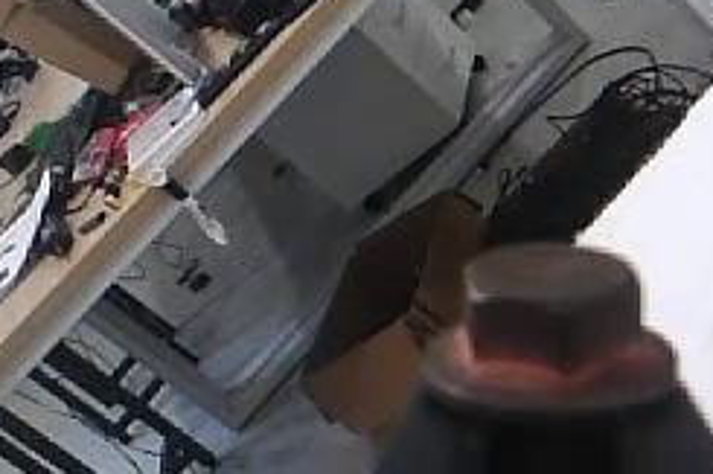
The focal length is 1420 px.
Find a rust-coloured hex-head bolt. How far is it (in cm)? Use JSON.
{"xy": [551, 338], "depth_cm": 10.4}
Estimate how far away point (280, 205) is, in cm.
386.0
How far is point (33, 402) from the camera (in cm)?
321.9
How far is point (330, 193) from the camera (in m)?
3.490
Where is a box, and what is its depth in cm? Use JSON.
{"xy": [403, 280], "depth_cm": 243.5}
